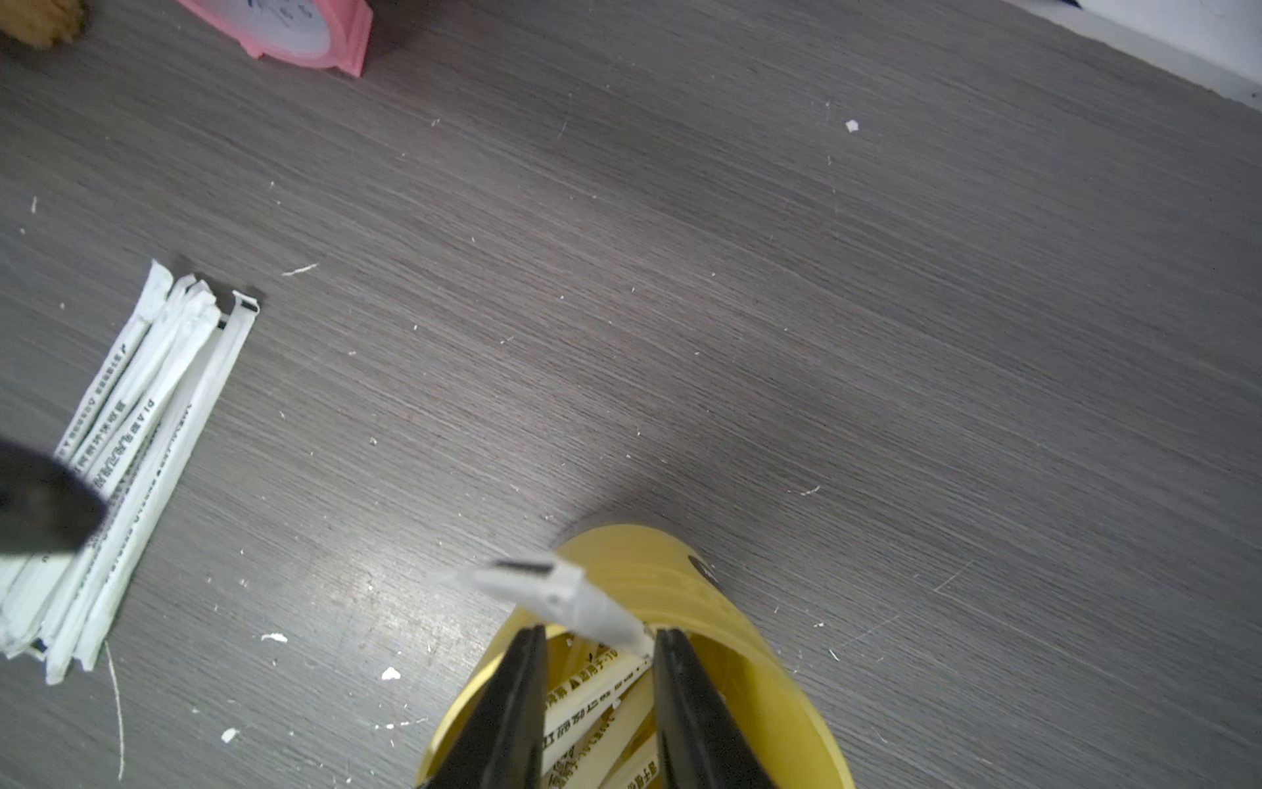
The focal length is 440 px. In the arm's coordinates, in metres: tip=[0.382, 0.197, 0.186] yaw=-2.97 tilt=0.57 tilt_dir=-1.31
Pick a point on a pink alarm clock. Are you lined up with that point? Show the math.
Pink alarm clock: pixel (313, 34)
Spot straight below the gripper: (625, 520)
Offset right in the picture ≈ -0.180 m
Offset up in the picture ≈ 0.258 m
Picture right, in the arm's axes = (cos(yaw), sin(yaw)) = (cos(-2.97), sin(-2.97)) = (-0.985, -0.171)
Picture up, in the arm's axes = (-sin(yaw), cos(yaw)) = (0.171, -0.985)
Move = offset right × picture right + offset up × picture up = -0.180 × (-0.985, -0.171) + 0.258 × (0.171, -0.985) = (0.221, -0.223) m
Target = tip + move = (0.382, 0.197) + (0.221, -0.223) = (0.603, -0.026) m
Distance to move = √(0.221² + (-0.223)²) = 0.314 m
Lined up (within 0.02 m)? 0.314 ≥ 0.02, so no
